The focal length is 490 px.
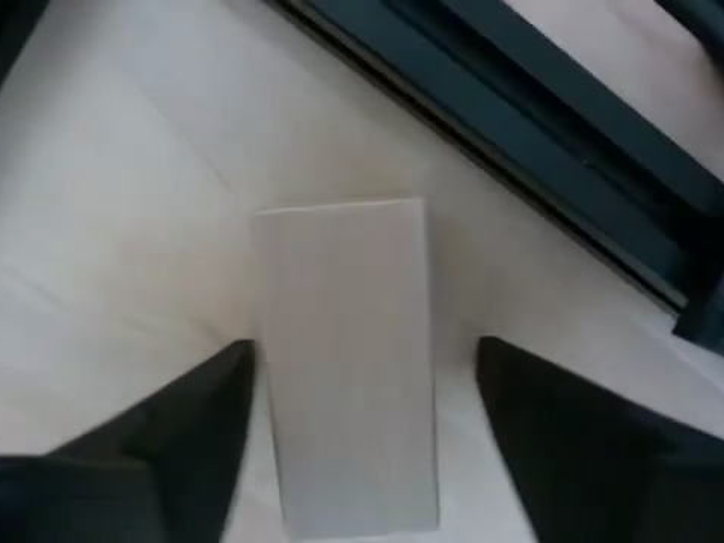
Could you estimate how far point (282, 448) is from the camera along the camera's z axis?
0.308 feet

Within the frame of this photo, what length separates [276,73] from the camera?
0.101 m

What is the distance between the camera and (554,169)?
96mm

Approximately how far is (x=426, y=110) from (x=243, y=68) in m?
0.039

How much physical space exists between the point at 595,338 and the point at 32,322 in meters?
0.129

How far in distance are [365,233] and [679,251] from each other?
0.205 ft

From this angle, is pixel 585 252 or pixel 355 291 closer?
pixel 355 291

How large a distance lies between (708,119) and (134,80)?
0.389 ft

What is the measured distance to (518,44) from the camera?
0.091 meters

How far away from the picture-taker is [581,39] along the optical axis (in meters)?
0.099

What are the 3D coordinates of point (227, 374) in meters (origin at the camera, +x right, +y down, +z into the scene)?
(-0.024, 0.018, 0.084)

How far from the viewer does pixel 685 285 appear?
0.102 m

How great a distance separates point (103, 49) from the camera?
0.097 m

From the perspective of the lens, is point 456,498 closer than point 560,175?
No

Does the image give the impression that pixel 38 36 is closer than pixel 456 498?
Yes

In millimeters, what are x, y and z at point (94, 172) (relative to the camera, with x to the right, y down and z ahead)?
(-58, -21, 101)

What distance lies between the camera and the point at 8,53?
0.091 metres

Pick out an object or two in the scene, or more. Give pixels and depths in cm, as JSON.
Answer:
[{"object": "pale wood block", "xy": [346, 302], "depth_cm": 9.1}]
